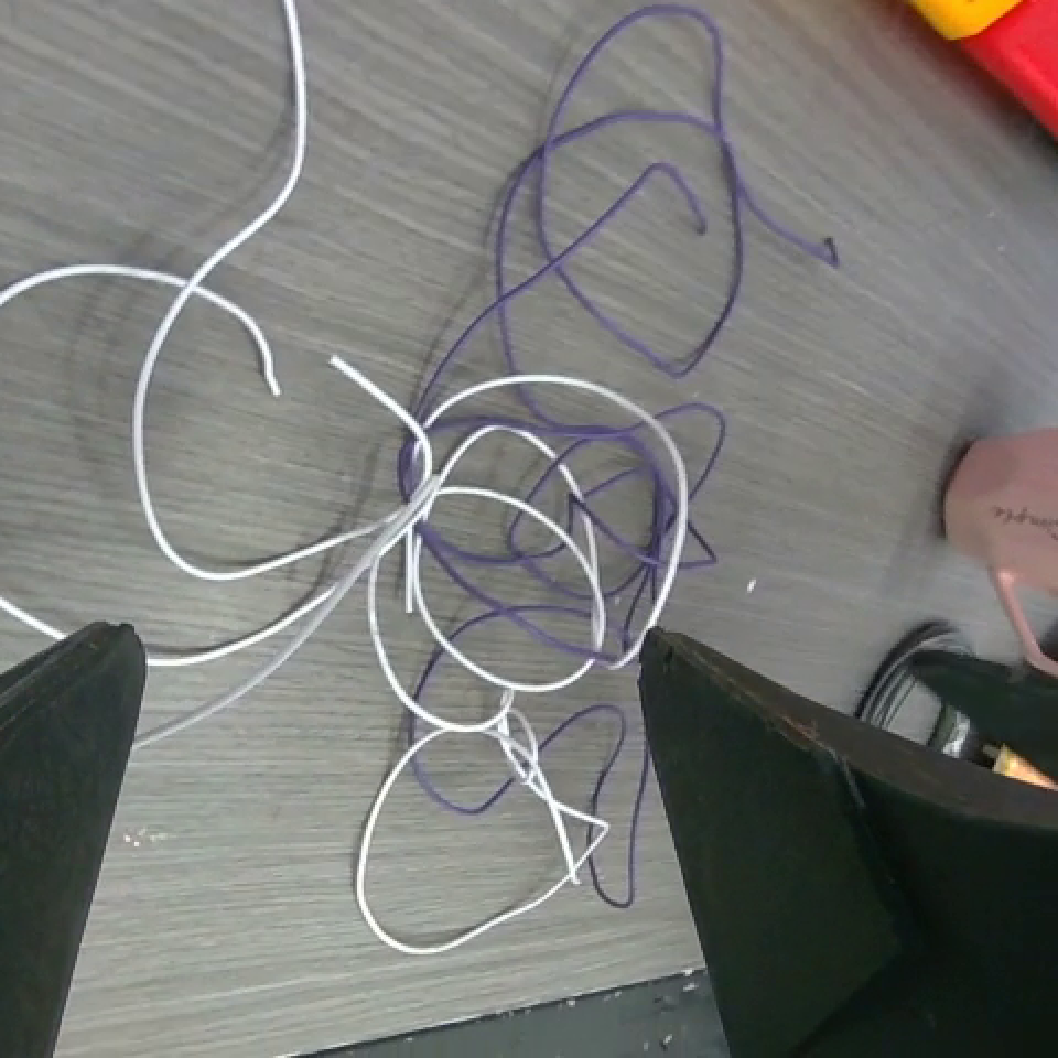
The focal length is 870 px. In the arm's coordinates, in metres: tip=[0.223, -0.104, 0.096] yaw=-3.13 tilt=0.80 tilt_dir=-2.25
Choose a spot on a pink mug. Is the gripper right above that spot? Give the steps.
Pink mug: at (1030, 494)
Where the gripper would land: (205, 526)
Gap right in the image ~ 0.370 m
Gap up in the image ~ -0.033 m, after correcting for the viewing angle (in raw pixels, the point is above the landing spot)
Image right, in the arm's axes = (cos(yaw), sin(yaw)) = (cos(-3.13), sin(-3.13)) = (-1.000, -0.012)
Image up, in the arm's axes = (-sin(yaw), cos(yaw)) = (0.012, -1.000)
Move = gap right * image right + gap up * image up = 0.370 * (-1.000, -0.012) + (-0.033) * (0.012, -1.000) = (-0.370, 0.029) m
Goal = tip + move = (0.223, -0.104) + (-0.370, 0.029) = (-0.147, -0.075) m
Length of the move = sqrt((-0.370)**2 + 0.029**2) = 0.371 m
Lined up (within 0.02 m)? 0.371 >= 0.02, so no
